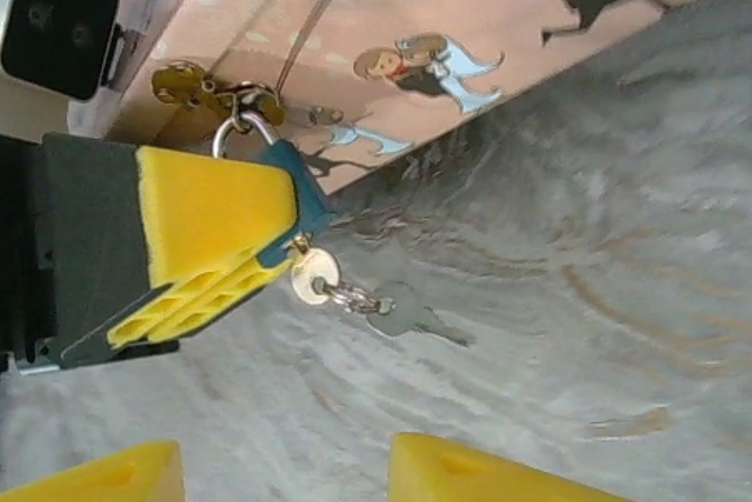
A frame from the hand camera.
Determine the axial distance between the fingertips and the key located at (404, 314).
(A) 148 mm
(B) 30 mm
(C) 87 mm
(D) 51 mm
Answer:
A
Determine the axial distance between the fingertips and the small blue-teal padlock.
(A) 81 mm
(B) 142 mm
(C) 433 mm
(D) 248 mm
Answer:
A
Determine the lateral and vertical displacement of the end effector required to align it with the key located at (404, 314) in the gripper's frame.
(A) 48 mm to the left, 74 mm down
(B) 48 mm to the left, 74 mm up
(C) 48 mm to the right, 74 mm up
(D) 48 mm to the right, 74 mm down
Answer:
D
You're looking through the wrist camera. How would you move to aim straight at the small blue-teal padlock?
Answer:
7 mm to the right, 5 mm up
